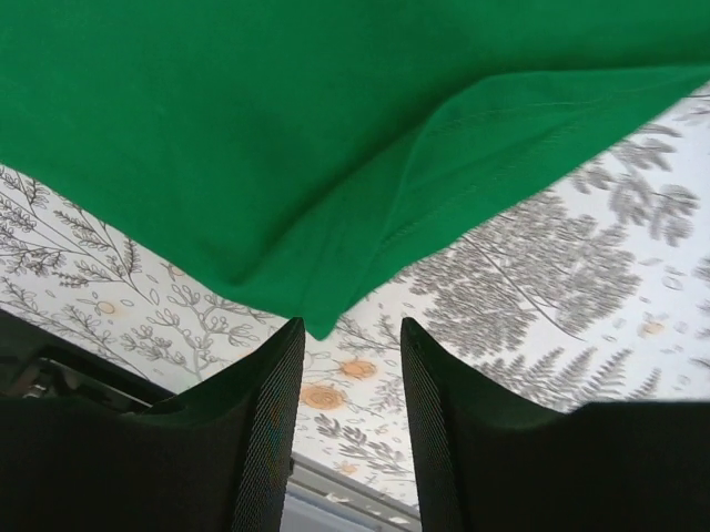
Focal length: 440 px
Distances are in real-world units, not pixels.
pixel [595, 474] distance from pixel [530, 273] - 18.4 centimetres
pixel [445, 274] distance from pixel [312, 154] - 8.6 centimetres
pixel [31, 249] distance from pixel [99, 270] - 3.1 centimetres
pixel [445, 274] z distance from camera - 20.9 centimetres
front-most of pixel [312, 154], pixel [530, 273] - Pixel [312, 154]
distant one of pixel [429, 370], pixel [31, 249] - Pixel [31, 249]
